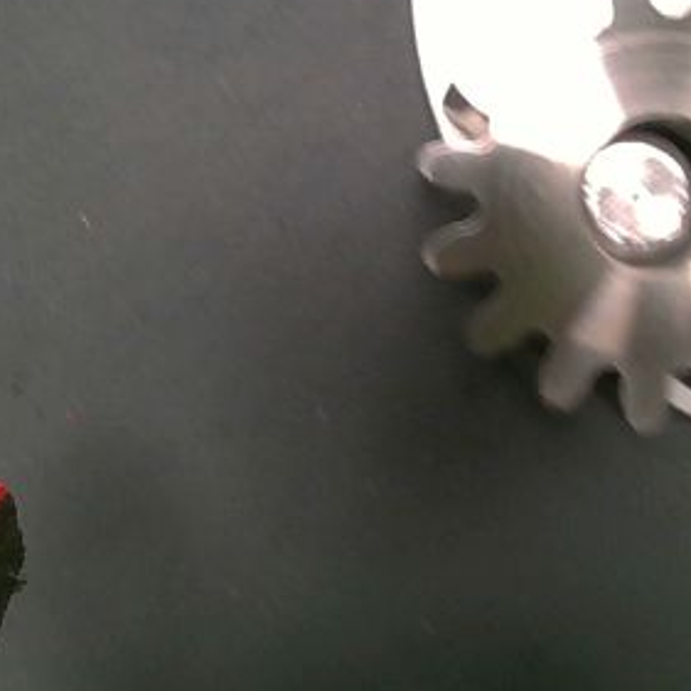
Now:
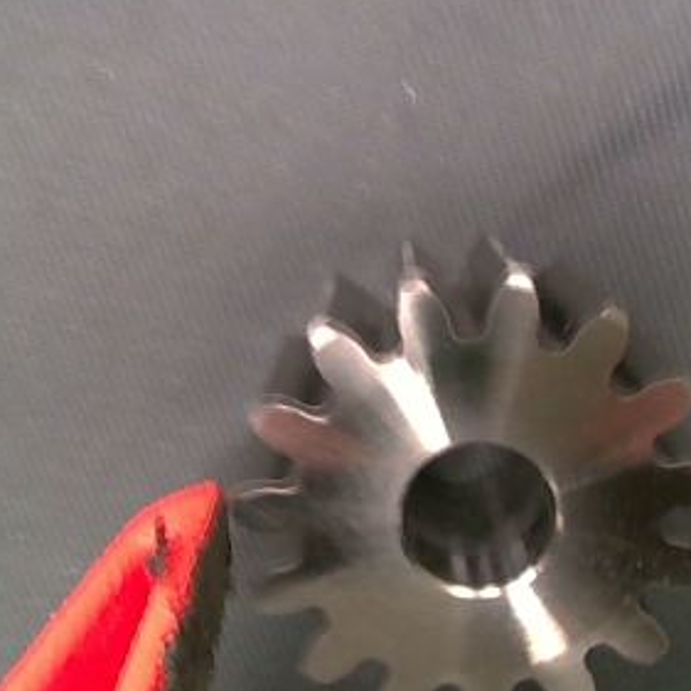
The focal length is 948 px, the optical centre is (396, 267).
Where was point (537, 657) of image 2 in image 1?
moved
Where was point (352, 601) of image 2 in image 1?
moved
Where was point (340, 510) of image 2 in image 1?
moved
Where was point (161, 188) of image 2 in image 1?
out of view
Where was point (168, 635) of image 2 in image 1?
on the gripper
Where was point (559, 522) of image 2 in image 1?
moved
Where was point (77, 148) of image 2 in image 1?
out of view
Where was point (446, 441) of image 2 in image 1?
moved
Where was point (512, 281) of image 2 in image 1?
moved
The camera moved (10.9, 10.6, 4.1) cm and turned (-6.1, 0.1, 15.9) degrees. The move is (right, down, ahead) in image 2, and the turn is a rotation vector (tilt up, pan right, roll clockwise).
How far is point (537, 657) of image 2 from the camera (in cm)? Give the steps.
Match in image 1: it moved, so can't triangulate
Depth by eye ~ 9.8 cm
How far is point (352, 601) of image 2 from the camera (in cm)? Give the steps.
Match in image 1: it moved, so can't triangulate
Depth by eye ~ 9.9 cm
